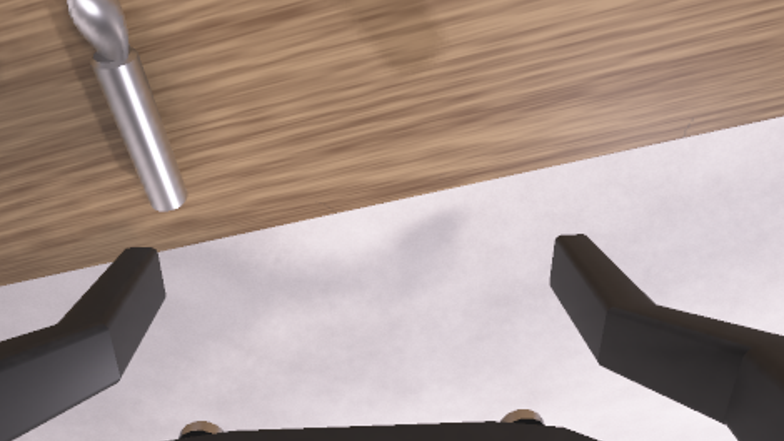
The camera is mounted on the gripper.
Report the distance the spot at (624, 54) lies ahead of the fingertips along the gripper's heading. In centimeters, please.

2.1

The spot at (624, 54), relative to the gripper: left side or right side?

right

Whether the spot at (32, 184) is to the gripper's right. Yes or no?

no

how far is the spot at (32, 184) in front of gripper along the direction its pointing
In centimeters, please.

3.0

